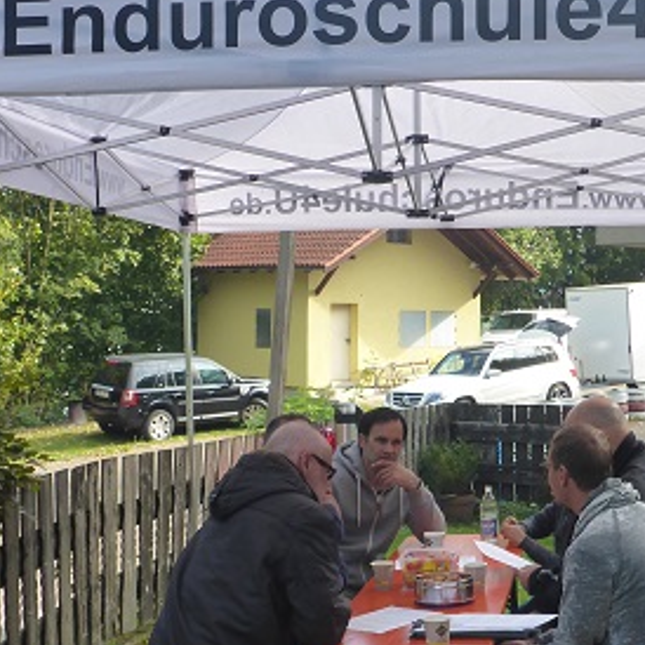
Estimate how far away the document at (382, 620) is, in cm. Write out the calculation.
Endpoints: (347, 630), (423, 610)
Real size ≈ 23.8 cm
Size in pixels = √((423 - 347)² + (630 - 610)²) = 79 px
Focal length ≈ 1320 px
Depth = focal length · real size / size in pixels = 1320 · 23.8 / 79 = 397.7 cm
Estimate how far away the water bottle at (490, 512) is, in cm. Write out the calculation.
Endpoints: (487, 485), (489, 540)
Real size ≈ 22.5 cm
Size in pixels = √((489 - 487)² + (540 - 485)²) = 55 px
Depth = focal length · real size / size in pixels = 1320 · 22.5 / 55 = 540.0 cm
